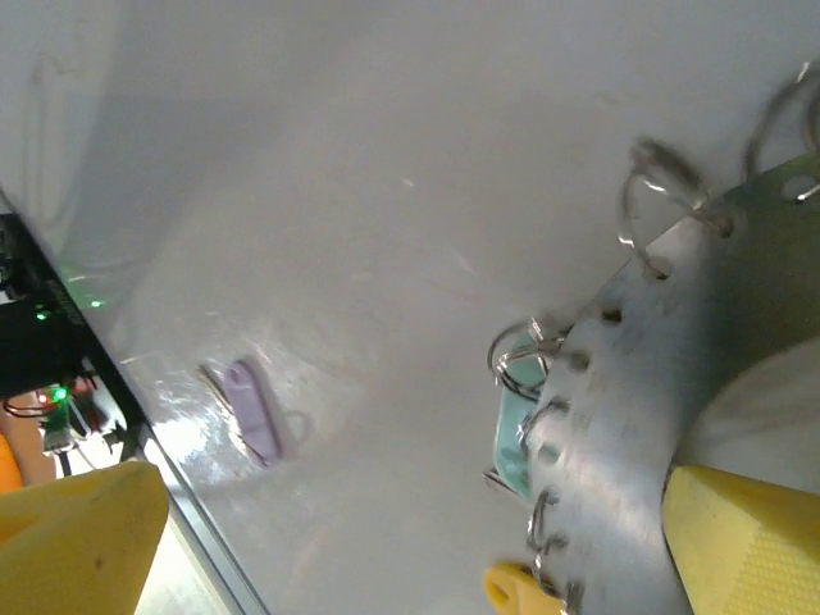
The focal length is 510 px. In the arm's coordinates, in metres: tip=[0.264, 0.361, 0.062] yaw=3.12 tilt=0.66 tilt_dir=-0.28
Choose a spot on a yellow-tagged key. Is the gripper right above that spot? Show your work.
Yellow-tagged key: pixel (514, 592)
Spot straight below the gripper: (525, 393)
Offset right in the picture ~ 0.002 m
Offset up in the picture ~ -0.064 m
Picture right, in the arm's axes = (cos(yaw), sin(yaw)) = (cos(3.12), sin(3.12)) = (-1.000, 0.022)
Picture up, in the arm's axes = (-sin(yaw), cos(yaw)) = (-0.022, -1.000)
Move = offset right * picture right + offset up * picture up = 0.002 * (-1.000, 0.022) + (-0.064) * (-0.022, -1.000) = (-0.001, 0.064) m
Goal = tip + move = (0.264, 0.361) + (-0.001, 0.064) = (0.263, 0.425) m
Length of the move = sqrt((-0.001)**2 + 0.064**2) = 0.064 m
Lined up (within 0.02 m)? 0.064 >= 0.02, so no
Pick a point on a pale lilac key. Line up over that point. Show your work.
Pale lilac key: pixel (244, 393)
Spot straight below the gripper: (525, 393)
Offset right in the picture ~ -0.129 m
Offset up in the picture ~ -0.043 m
Picture right, in the arm's axes = (cos(yaw), sin(yaw)) = (cos(3.12), sin(3.12)) = (-1.000, 0.022)
Picture up, in the arm's axes = (-sin(yaw), cos(yaw)) = (-0.022, -1.000)
Move = offset right * picture right + offset up * picture up = -0.129 * (-1.000, 0.022) + (-0.043) * (-0.022, -1.000) = (0.130, 0.040) m
Goal = tip + move = (0.264, 0.361) + (0.130, 0.040) = (0.394, 0.401) m
Length of the move = sqrt(0.130**2 + 0.040**2) = 0.136 m
Lined up before the move (within 0.02 m)? 0.136 >= 0.02, so no
